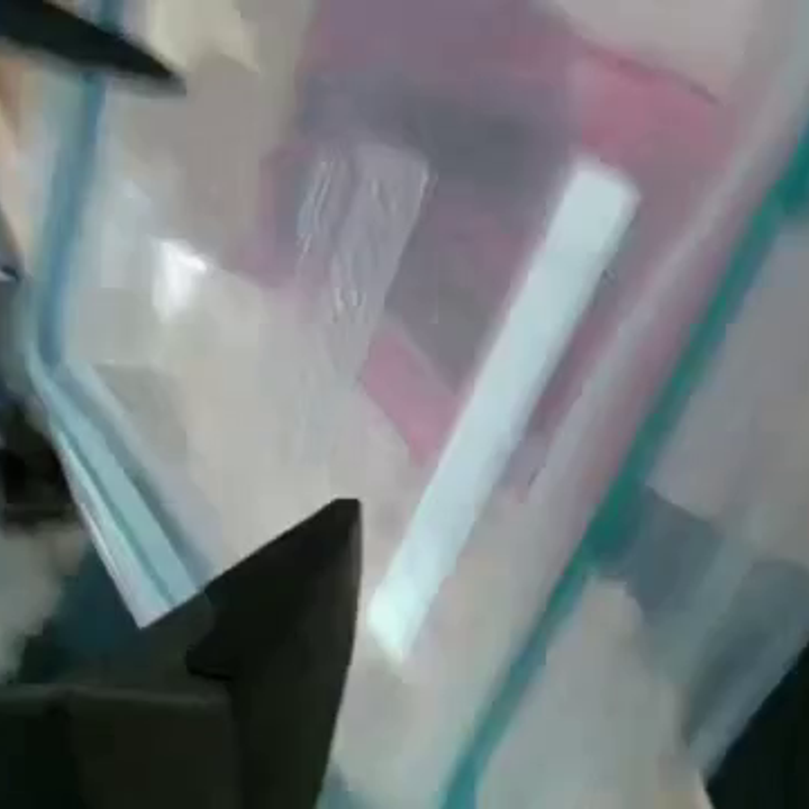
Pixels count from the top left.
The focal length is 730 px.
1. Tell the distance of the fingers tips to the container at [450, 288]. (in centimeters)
I'd put it at 11.1 centimeters.
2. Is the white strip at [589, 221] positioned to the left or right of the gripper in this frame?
Pretty sure it's right.
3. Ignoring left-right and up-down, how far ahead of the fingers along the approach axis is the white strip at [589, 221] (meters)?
Approximately 0.087 meters.
